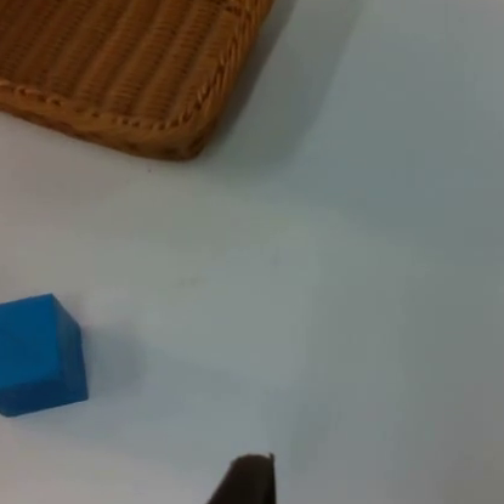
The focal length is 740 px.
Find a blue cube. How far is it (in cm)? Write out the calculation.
Position in the image: (26, 356)
Endpoints: (13, 302), (36, 411)
Apparent size = √((36 - 13)² + (411 - 302)²) = 111 px
Real size ≈ 6.6 cm
Distance from the camera = focal length · real size / apparent size = 740 · 6.6 / 111 = 44.0 cm
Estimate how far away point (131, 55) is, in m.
0.534
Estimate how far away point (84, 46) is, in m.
0.539
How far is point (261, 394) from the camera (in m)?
0.440
